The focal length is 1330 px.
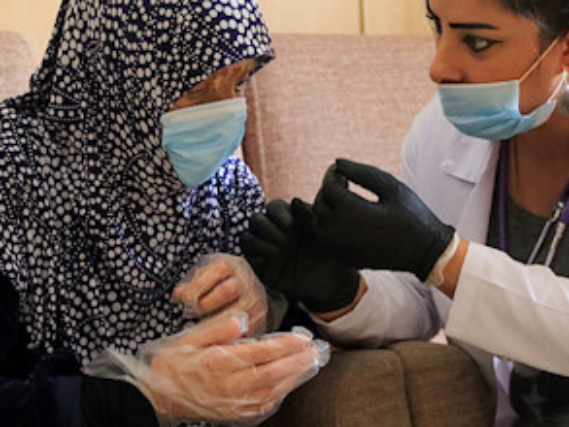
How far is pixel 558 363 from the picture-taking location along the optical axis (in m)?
1.48

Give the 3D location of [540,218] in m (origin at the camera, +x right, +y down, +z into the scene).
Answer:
(0.33, 0.01, 1.69)

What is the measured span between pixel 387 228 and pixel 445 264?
8 centimetres

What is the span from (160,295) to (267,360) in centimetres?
19

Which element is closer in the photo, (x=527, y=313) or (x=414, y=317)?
(x=527, y=313)

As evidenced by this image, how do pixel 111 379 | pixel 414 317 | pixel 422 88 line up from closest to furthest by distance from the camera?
pixel 111 379 < pixel 414 317 < pixel 422 88

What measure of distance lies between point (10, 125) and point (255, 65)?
30 centimetres

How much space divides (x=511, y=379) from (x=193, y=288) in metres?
0.43

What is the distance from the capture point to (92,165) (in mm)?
1570

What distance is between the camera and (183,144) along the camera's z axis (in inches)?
60.0

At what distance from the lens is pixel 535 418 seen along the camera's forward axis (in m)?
1.61

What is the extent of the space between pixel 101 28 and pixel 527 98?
52 cm

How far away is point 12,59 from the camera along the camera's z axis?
6.78 feet

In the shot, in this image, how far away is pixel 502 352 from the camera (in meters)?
1.51

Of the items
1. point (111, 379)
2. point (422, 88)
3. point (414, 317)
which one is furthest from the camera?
point (422, 88)

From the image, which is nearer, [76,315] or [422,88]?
[76,315]

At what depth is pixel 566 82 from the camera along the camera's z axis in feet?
5.38

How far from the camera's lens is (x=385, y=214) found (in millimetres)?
1487

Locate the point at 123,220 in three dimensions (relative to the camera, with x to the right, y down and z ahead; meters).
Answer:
(-0.19, 0.01, 1.59)

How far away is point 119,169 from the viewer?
5.21 ft

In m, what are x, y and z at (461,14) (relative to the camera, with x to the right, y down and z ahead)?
(0.21, -0.24, 1.57)

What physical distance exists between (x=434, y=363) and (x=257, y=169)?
2.28 feet

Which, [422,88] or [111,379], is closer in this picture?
[111,379]
